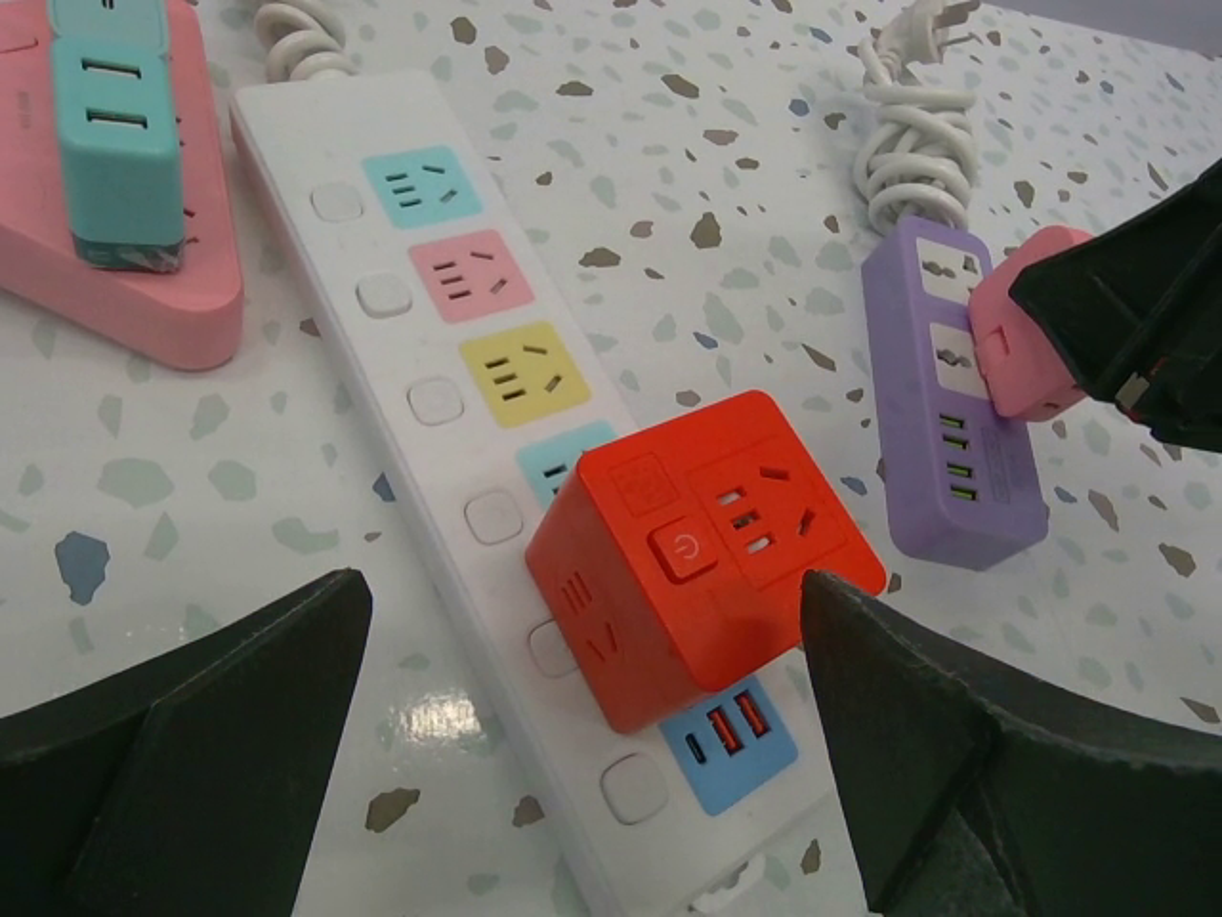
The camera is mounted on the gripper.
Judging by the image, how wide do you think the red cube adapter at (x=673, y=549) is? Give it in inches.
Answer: It measures about 3.1 in.
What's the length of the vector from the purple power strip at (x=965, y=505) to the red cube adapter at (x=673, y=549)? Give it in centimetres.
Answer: approx 16.2 cm
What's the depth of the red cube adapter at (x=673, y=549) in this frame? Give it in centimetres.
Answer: It's roughly 15.9 cm from the lens.
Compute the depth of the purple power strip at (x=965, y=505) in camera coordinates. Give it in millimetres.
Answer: Depth: 273 mm.
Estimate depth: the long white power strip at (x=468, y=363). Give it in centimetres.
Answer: Its depth is about 23.7 cm.
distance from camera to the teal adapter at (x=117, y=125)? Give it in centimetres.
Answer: Its depth is about 18.3 cm.
